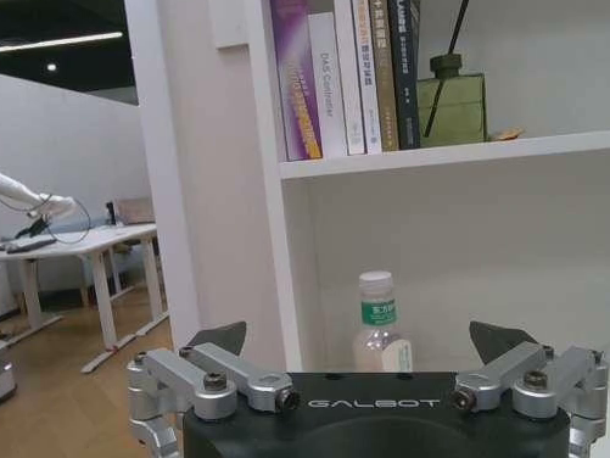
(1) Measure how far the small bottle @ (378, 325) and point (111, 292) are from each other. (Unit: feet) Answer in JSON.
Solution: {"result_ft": 14.8}
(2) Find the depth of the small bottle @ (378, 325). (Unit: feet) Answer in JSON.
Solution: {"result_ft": 1.8}
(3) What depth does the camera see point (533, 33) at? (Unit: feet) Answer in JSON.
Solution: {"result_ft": 2.3}
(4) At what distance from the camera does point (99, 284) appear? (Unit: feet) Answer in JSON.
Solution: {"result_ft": 10.0}
